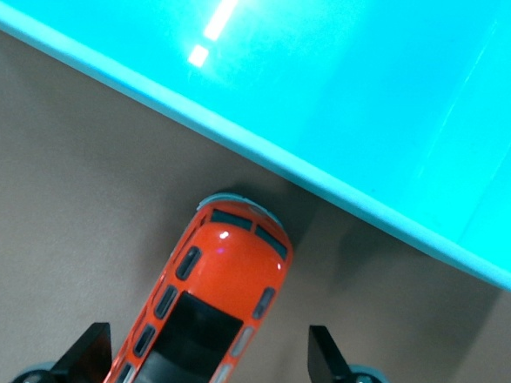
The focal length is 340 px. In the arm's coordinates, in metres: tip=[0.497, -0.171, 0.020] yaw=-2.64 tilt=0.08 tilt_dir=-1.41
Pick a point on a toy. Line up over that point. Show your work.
Toy: at (209, 369)
Going straight down, the gripper lands at: (212, 332)
Gap right in the image ≈ 0.000 m
Gap up in the image ≈ -0.004 m
Image right, in the arm's axes = (cos(yaw), sin(yaw)) = (cos(-2.64), sin(-2.64)) = (-0.877, -0.481)
Image up, in the arm's axes = (-sin(yaw), cos(yaw)) = (0.481, -0.877)
Move = gap right × image right + gap up × image up = 0.000 × (-0.877, -0.481) + (-0.004) × (0.481, -0.877) = (-0.002, 0.004) m
Target = tip + move = (0.497, -0.171) + (-0.002, 0.004) = (0.495, -0.167) m
Length of the move = √((-0.002)² + 0.004²) = 0.004 m
Lined up before moving (within 0.02 m)? 0.004 < 0.02, so yes
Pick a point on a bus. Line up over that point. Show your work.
Bus: at (202, 327)
Going straight down, the gripper lands at: (212, 332)
Gap right in the image ≈ -0.002 m
Gap up in the image ≈ 0.015 m
Image right, in the arm's axes = (cos(yaw), sin(yaw)) = (cos(-2.64), sin(-2.64)) = (-0.877, -0.481)
Image up, in the arm's axes = (-sin(yaw), cos(yaw)) = (0.481, -0.877)
Move = gap right × image right + gap up × image up = -0.002 × (-0.877, -0.481) + 0.015 × (0.481, -0.877) = (0.009, -0.012) m
Target = tip + move = (0.497, -0.171) + (0.009, -0.012) = (0.506, -0.183) m
Length of the move = √(0.009² + (-0.012)²) = 0.015 m
Lined up before moving (within 0.02 m)? 0.015 < 0.02, so yes
